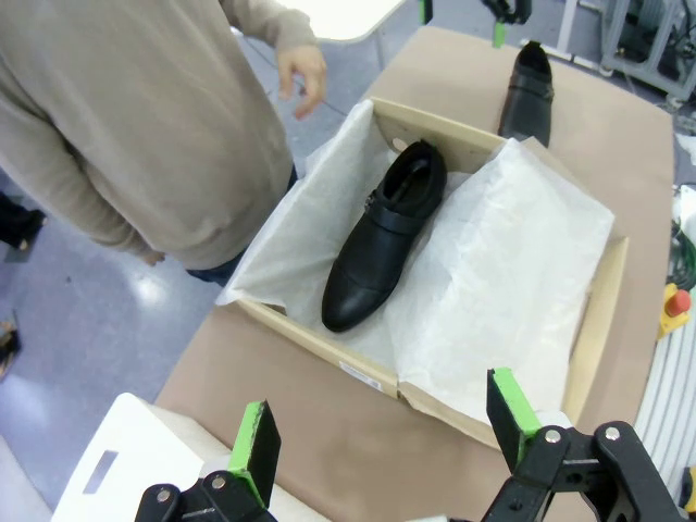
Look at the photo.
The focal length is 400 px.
For grasp planning: is the width of the shoe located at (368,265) less than 200mm? True or false?
=> true
To place the small white sticker at the box located at (464,146), would a person move it down or up in the picture?
=> up
Locate the box located at (464,146) first; is the small white sticker on its left or right side in the image?
=> left
